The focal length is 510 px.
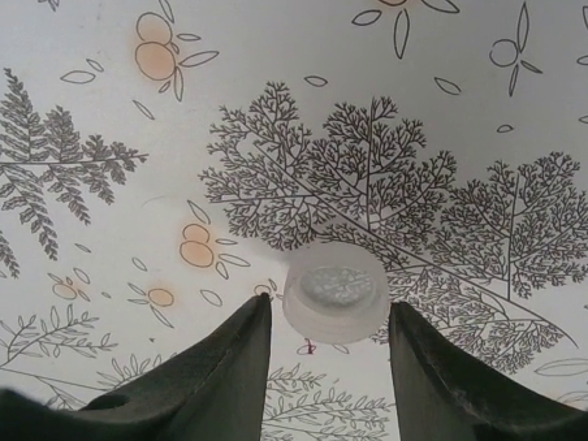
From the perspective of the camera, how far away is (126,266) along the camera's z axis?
0.172 metres

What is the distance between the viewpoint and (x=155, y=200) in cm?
15.7

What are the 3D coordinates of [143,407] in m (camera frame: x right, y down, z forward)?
(-0.020, 0.025, 0.069)

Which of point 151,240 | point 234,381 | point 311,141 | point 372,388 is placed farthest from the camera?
point 372,388

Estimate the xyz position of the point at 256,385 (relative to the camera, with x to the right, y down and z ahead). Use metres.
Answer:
(-0.009, 0.038, 0.118)

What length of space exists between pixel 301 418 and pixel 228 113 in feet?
0.414

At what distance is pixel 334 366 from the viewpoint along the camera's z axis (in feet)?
0.604

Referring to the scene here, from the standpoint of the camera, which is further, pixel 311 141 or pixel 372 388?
pixel 372 388

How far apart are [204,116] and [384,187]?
0.053 meters

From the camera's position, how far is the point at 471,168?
0.137 m

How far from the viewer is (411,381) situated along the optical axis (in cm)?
9.9

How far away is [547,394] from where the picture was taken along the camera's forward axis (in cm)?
17.9

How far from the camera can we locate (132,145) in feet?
0.487

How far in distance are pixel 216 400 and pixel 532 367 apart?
13.6 cm

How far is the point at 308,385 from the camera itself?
0.191 m

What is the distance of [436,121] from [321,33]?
3.7cm

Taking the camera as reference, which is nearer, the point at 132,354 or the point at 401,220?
the point at 401,220

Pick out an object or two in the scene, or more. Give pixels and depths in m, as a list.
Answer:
- small white cap (336,293): 0.163 m
